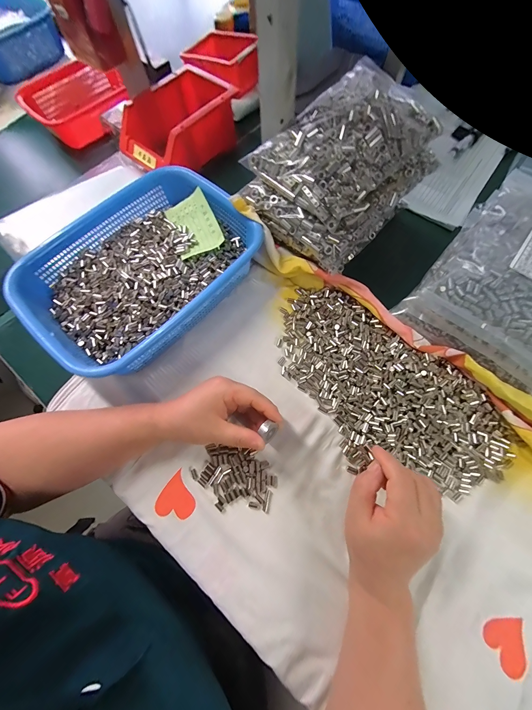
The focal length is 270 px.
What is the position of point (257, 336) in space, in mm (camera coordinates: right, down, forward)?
(-12, -26, 369)

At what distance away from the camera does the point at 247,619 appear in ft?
0.858

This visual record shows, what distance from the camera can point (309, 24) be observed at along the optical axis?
0.488 meters

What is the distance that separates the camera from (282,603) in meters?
0.265

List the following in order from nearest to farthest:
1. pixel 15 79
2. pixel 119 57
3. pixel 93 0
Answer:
pixel 93 0
pixel 119 57
pixel 15 79

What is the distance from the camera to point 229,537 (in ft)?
0.935

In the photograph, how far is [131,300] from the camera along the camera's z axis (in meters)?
0.336

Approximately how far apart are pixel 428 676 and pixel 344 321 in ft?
1.179

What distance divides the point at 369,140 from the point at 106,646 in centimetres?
49.8

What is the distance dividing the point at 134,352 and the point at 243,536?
8.97 inches

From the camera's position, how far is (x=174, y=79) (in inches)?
17.86

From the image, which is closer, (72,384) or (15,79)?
(72,384)

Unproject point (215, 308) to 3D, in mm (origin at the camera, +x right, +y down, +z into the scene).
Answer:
(-71, -66, 380)

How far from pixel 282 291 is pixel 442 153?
15.28 inches

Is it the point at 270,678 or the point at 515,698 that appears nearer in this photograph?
the point at 515,698

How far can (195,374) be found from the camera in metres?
0.350

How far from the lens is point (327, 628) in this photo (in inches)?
10.09

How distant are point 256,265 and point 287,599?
1.329 ft

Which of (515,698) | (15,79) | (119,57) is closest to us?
(515,698)

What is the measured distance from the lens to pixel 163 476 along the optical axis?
1.004ft

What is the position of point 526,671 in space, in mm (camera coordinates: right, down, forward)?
(240, 292, 246)

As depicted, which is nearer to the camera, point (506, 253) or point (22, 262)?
point (506, 253)

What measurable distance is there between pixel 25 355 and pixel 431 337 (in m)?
0.581
